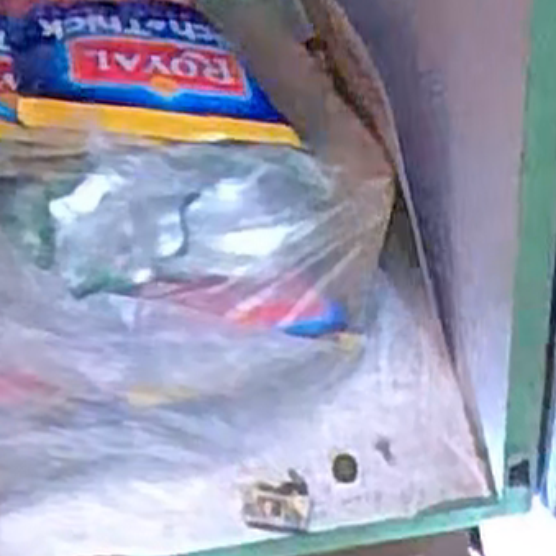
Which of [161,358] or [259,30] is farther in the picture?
[259,30]

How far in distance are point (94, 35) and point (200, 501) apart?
0.258 m

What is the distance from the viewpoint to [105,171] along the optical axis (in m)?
0.639

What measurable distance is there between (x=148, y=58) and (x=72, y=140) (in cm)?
7.6

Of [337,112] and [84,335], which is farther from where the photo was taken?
[337,112]

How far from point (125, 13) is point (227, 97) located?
90 millimetres

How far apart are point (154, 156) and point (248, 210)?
0.057m

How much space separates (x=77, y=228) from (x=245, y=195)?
8.9 centimetres

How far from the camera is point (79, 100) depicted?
2.131 feet

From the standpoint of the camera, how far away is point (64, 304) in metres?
0.598

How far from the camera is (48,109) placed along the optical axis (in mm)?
644

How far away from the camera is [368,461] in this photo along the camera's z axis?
678 mm

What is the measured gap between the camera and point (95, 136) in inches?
25.30

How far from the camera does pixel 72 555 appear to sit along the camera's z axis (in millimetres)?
658

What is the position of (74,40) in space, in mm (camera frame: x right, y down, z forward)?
(-113, -131, 690)

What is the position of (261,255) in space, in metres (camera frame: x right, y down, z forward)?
(-0.009, -0.012, 0.677)

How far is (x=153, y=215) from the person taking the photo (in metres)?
0.656

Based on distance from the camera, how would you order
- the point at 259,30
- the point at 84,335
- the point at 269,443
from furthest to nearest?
1. the point at 259,30
2. the point at 269,443
3. the point at 84,335

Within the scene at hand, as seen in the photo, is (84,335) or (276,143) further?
(276,143)

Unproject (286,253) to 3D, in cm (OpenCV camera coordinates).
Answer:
(0.4, -1.3, 67.8)

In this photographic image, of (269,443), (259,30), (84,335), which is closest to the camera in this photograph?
(84,335)

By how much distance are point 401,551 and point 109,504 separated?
0.575ft

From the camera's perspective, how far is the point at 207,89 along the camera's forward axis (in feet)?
2.253
